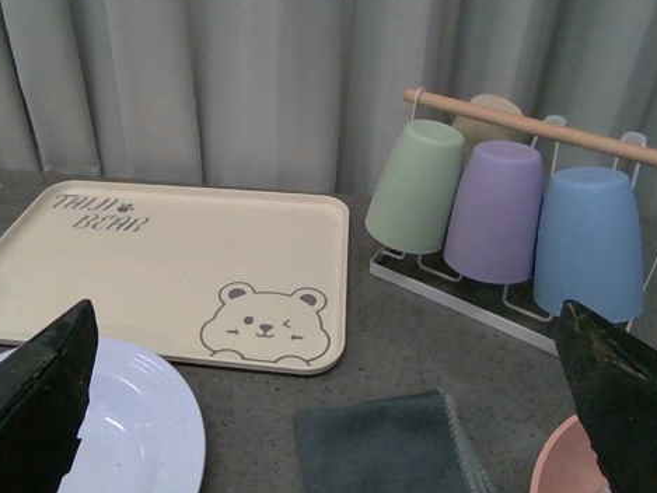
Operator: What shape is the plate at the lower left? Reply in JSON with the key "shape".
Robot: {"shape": "round"}
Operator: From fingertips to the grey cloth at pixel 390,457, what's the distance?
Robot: 34.1 cm
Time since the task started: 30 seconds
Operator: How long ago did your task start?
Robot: 30 seconds ago
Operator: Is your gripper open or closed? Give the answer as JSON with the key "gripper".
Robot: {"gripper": "open"}
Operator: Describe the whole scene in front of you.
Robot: I see a dark grey speckled surface with a cream tray decorated with a winking bear, a white plate, a folded dark cloth and part of a pink dish. On the right, pastel cups hang upside down on a rack with a wooden bar. A pale grey curtain hangs behind everything.
